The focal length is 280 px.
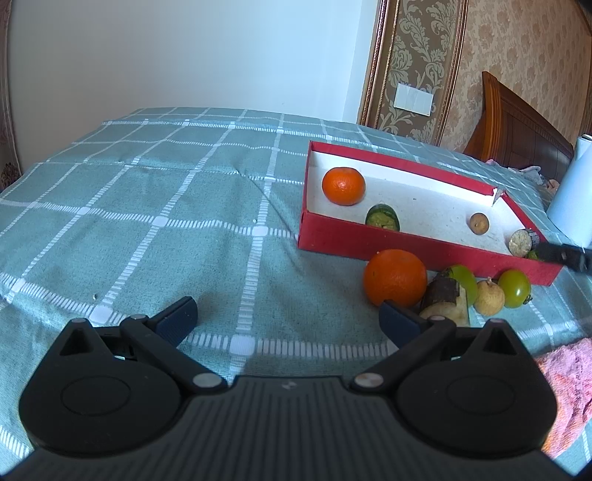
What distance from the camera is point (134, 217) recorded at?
0.712ft

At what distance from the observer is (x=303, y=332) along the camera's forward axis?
152 mm

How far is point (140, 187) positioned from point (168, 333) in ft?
0.69

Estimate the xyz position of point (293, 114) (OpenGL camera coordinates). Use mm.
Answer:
(18, 394, -849)

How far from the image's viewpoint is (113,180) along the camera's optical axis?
0.869ft

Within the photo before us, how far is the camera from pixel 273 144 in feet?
1.37

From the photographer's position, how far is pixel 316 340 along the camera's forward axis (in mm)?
147

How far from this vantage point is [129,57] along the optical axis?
597 millimetres

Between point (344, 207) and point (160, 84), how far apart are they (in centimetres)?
73.9

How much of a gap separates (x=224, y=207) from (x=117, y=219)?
10.1cm

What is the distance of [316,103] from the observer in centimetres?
84.2

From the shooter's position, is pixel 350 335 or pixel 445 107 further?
pixel 445 107

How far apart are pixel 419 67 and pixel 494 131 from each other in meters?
0.48

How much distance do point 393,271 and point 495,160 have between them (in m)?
1.22

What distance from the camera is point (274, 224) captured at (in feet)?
0.77

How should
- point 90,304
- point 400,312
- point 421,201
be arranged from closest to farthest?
1. point 400,312
2. point 90,304
3. point 421,201

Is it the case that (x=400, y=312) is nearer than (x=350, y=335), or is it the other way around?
(x=400, y=312)

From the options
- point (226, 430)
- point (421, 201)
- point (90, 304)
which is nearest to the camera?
point (226, 430)

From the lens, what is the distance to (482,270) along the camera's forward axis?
0.661 feet

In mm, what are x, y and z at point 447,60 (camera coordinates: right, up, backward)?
(587, 641, -744)

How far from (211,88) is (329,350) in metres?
0.82

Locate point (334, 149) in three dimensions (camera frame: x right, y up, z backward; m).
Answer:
(0.060, 0.110, -0.345)

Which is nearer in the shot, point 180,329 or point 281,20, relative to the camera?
point 180,329
